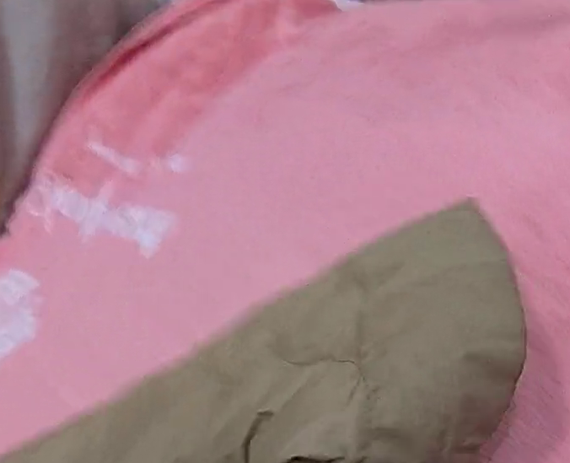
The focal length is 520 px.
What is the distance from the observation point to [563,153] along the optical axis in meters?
0.201

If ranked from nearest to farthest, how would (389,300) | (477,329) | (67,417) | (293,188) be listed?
(477,329)
(389,300)
(67,417)
(293,188)

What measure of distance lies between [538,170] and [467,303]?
0.098 meters

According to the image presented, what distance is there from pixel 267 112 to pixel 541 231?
0.781 ft

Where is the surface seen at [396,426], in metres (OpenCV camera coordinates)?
(0.025, 0.043, 0.110)

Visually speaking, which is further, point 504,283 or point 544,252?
point 544,252

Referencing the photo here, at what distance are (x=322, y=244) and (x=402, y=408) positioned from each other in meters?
0.123

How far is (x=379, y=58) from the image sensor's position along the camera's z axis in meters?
0.358

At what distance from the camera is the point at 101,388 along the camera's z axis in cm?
23.6

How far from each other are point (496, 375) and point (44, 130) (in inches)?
20.50

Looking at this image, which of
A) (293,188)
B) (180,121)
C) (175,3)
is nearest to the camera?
(293,188)

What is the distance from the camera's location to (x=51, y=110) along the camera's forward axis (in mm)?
510

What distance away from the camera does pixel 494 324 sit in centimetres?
12.6

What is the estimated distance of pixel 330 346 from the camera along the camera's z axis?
15.0 centimetres

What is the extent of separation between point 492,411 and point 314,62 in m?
0.346

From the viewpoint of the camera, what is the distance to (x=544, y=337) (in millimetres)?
145

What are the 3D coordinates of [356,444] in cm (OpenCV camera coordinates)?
(1.6, 4.6, 10.8)

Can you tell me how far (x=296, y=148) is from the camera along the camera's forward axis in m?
0.311

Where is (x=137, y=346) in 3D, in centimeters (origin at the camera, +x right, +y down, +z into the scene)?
(-7.3, 5.4, 24.5)

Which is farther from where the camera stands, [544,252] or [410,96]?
[410,96]

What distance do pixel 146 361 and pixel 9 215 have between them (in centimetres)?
37.2

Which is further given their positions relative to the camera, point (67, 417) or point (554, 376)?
point (67, 417)

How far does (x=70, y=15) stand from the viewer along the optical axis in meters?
0.491
